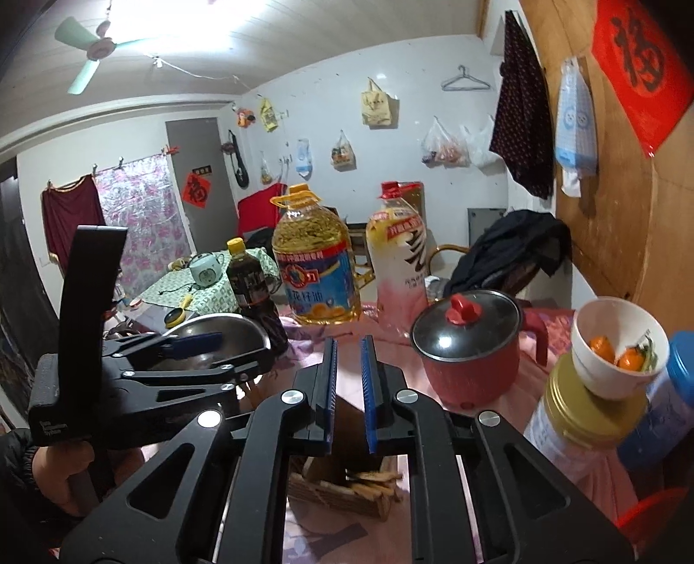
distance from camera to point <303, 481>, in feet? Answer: 0.7 ft
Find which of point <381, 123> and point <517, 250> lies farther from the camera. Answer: point <381, 123>
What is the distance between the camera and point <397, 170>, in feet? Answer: 7.5 ft
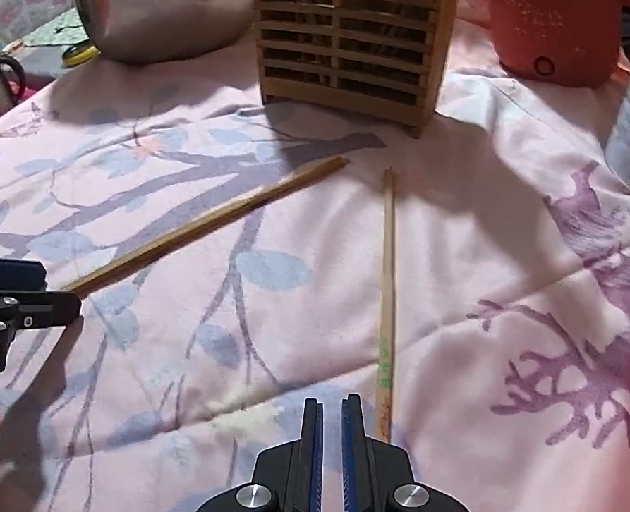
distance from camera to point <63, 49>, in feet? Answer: 4.9 ft
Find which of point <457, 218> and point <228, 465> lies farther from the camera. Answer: point <457, 218>
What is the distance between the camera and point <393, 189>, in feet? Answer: 0.9 ft
